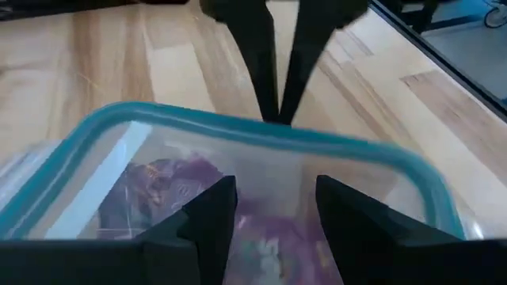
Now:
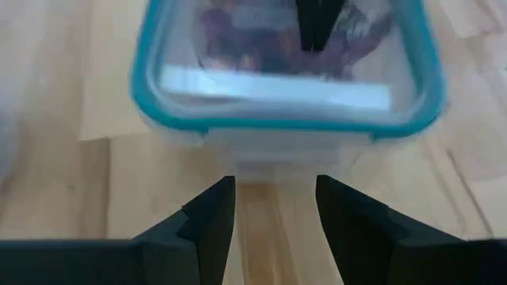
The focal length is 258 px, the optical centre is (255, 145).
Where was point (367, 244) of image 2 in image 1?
on the gripper
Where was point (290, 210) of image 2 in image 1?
out of view
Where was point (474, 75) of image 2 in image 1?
hidden
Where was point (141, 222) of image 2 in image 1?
out of view
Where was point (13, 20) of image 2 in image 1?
out of view
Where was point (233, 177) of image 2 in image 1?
on the gripper
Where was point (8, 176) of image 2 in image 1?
out of view
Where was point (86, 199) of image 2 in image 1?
out of view
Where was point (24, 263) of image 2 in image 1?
on the gripper
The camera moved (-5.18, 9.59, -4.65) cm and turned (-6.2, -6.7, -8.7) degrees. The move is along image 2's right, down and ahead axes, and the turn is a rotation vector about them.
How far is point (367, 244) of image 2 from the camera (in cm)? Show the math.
Match in image 1: it moves with the camera, so can't triangulate
Estimated depth: about 6.9 cm
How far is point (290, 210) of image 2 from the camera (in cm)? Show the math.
Match in image 1: out of view, so can't triangulate
Estimated depth: about 14.2 cm
